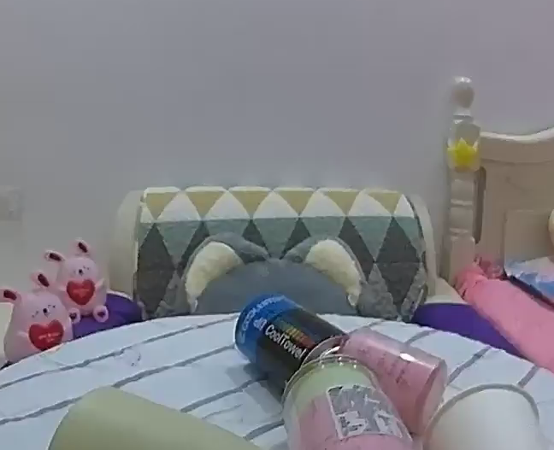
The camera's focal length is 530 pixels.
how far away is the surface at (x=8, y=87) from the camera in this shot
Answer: About 1273 mm.
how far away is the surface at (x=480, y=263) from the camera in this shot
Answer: About 1330 mm.
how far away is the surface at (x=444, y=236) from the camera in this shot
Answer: About 1346 mm.
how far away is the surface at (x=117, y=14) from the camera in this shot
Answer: About 1248 mm.
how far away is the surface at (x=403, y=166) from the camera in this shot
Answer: About 1329 mm.
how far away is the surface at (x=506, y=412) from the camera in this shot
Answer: About 243 mm.
